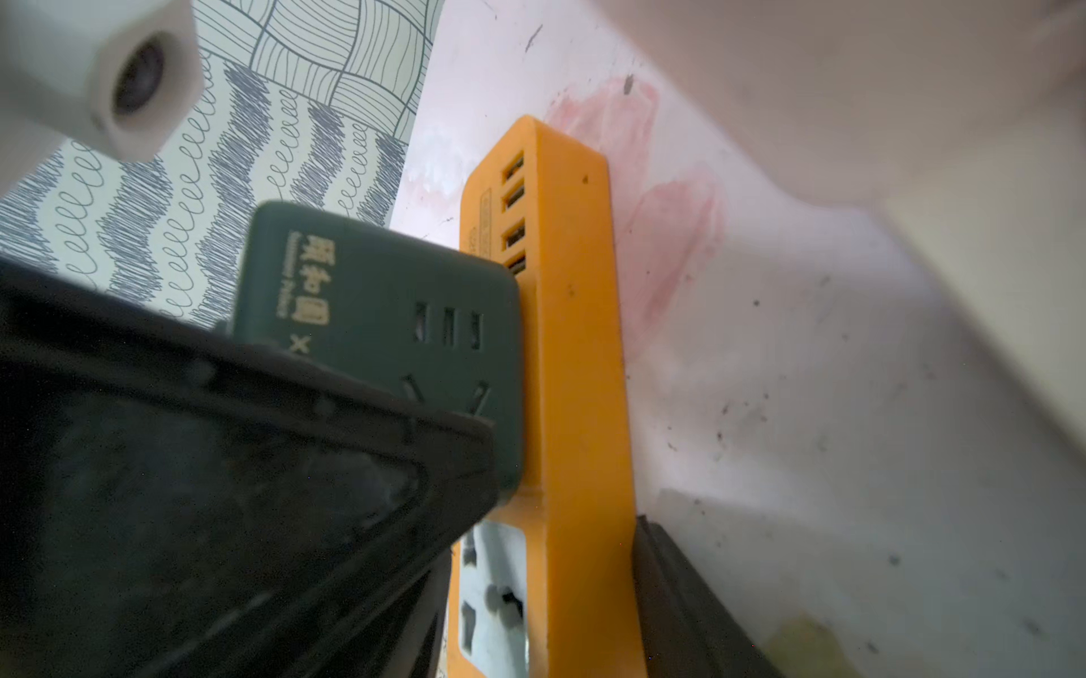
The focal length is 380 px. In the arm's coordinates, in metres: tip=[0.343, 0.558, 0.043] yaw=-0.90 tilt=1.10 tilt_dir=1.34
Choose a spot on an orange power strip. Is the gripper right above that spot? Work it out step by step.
Orange power strip: at (537, 194)
Spot straight below the gripper: (539, 548)
Offset right in the picture ≈ 0.012 m
Offset up in the picture ≈ 0.085 m
Picture right, in the arm's axes = (cos(yaw), sin(yaw)) = (cos(-0.90), sin(-0.90)) = (0.622, -0.783)
Picture up, in the arm's axes = (-sin(yaw), cos(yaw)) = (0.783, 0.622)
Move = offset right * picture right + offset up * picture up = 0.012 * (0.622, -0.783) + 0.085 * (0.783, 0.622) = (0.074, 0.043) m
New position = tip + move = (0.343, 0.558) + (0.074, 0.043) = (0.417, 0.601) m
Distance to move = sqrt(0.074^2 + 0.043^2) = 0.086 m
Lined up (within 0.02 m)? 0.086 >= 0.02, so no
